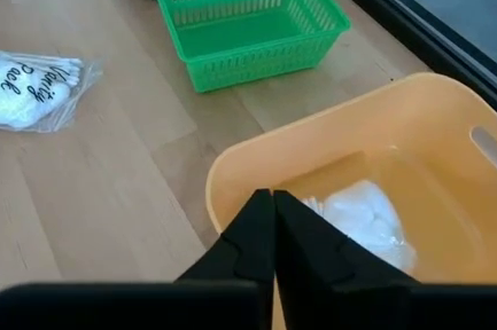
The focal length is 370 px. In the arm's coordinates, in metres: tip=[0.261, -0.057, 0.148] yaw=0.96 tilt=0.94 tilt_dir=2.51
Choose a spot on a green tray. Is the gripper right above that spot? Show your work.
Green tray: at (257, 21)
Spot straight below the gripper: (245, 308)
Error right in the image: about 0.014 m
Error up in the image: about 0.286 m
Image right, in the arm's axes = (cos(yaw), sin(yaw)) = (cos(0.96), sin(0.96)) = (0.574, 0.819)
Image up, in the arm's axes = (-sin(yaw), cos(yaw)) = (-0.819, 0.574)
Move = error right * image right + error up * image up = 0.014 * (0.574, 0.819) + 0.286 * (-0.819, 0.574) = (-0.226, 0.176) m
New position = tip + move = (0.261, -0.057) + (-0.226, 0.176) = (0.035, 0.119) m
Distance to move = sqrt((-0.226)^2 + 0.176^2) = 0.286 m
Lined up (within 0.02 m)? 0.286 >= 0.02, so no
